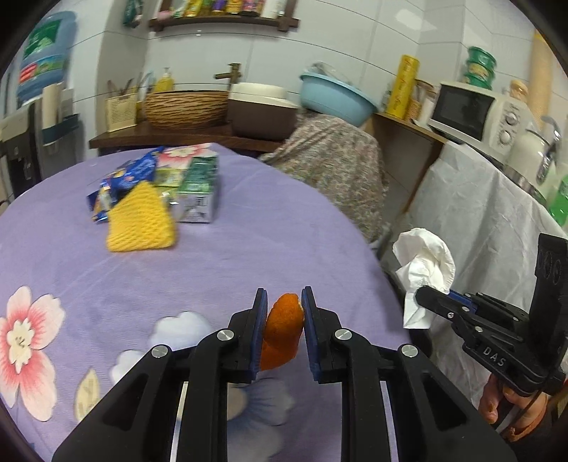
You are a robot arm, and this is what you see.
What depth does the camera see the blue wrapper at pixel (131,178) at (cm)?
24.1 cm.
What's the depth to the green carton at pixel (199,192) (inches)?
9.3 in.
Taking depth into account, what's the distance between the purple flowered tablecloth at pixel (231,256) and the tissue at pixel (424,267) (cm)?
19.2 cm.
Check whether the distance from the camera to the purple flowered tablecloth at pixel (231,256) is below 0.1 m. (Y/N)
N.
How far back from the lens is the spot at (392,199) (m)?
1.093 m.
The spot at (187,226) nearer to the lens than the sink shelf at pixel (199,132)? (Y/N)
Y.
